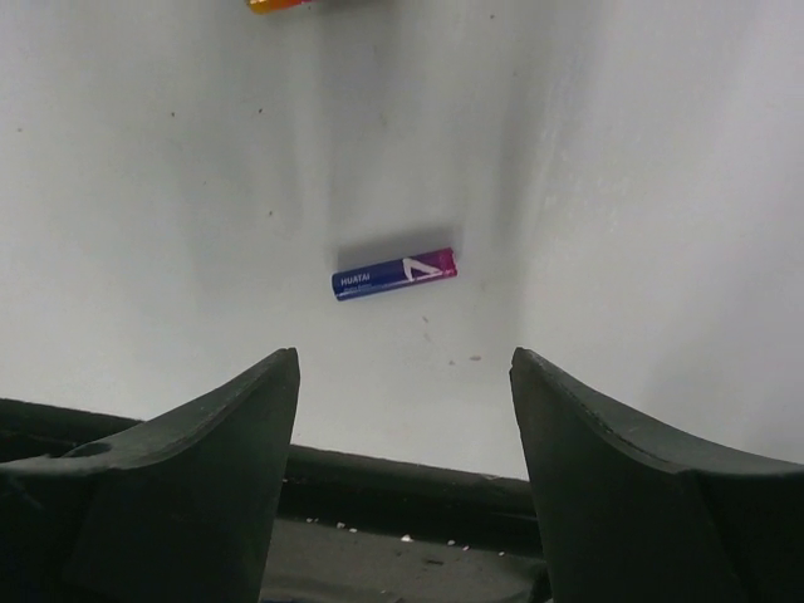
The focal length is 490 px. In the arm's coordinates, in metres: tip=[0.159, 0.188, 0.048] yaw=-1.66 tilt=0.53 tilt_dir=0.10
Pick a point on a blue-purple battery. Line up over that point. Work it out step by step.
Blue-purple battery: pixel (411, 270)
Going straight down, the gripper lands at: (415, 315)
Offset right in the image ≈ 0.000 m
Offset up in the image ≈ 0.020 m
Image right, in the arm's axes = (cos(yaw), sin(yaw)) = (cos(-1.66), sin(-1.66)) = (-0.089, -0.996)
Image up, in the arm's axes = (-sin(yaw), cos(yaw)) = (0.996, -0.089)
Move = offset right × image right + offset up × image up = 0.000 × (-0.089, -0.996) + 0.020 × (0.996, -0.089) = (0.020, -0.002) m
Target = tip + move = (0.159, 0.188) + (0.020, -0.002) = (0.179, 0.186) m
Distance to move = √(0.020² + (-0.002)²) = 0.02010 m
Lined up already (within 0.02 m)? 0.02010 ≥ 0.02, so no
